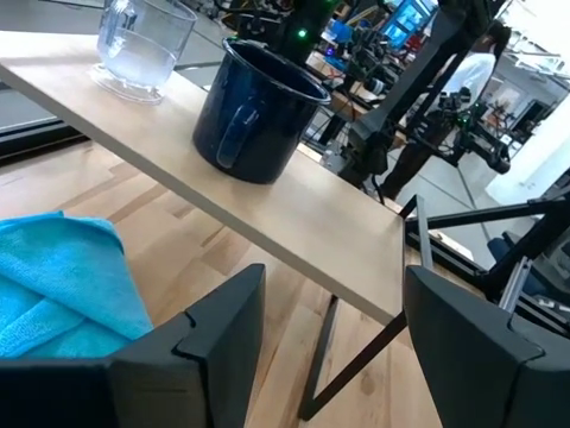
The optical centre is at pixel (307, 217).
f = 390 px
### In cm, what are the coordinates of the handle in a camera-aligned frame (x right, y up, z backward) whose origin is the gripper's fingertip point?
-5.6, 9.3, -18.0

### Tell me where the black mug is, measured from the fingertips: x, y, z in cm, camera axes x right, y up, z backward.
-4.1, 10.8, -17.5

